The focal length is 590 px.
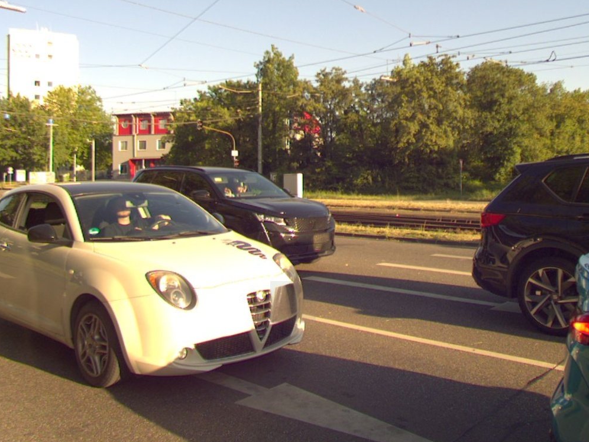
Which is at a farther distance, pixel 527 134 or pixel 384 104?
pixel 384 104

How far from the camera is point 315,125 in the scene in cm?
5987

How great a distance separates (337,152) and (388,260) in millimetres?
42988

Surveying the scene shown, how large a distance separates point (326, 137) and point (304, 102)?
12.6 feet

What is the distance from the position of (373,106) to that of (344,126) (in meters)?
3.68

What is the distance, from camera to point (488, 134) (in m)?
47.9

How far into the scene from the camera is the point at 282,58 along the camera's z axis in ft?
202

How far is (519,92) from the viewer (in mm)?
48808

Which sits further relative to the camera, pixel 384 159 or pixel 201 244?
pixel 384 159

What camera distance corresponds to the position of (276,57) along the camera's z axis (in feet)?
198

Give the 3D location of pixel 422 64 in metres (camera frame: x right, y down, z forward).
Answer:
(10.66, -12.60, 47.49)

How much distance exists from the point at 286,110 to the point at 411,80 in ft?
55.1

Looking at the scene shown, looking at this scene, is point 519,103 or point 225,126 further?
point 225,126

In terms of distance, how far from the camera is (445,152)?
153ft

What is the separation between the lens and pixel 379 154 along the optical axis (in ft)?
166

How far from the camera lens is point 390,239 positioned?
13981mm

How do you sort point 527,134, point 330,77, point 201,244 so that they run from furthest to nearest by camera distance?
point 330,77, point 527,134, point 201,244

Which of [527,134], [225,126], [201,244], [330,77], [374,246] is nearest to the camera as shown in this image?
[201,244]

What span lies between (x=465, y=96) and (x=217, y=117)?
1029 inches

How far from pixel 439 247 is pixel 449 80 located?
3800cm

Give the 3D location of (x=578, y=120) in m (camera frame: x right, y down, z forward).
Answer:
(29.11, -9.90, 58.13)

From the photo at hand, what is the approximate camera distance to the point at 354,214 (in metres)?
25.4

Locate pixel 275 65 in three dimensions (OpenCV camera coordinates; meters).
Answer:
(-1.92, -16.00, 61.98)
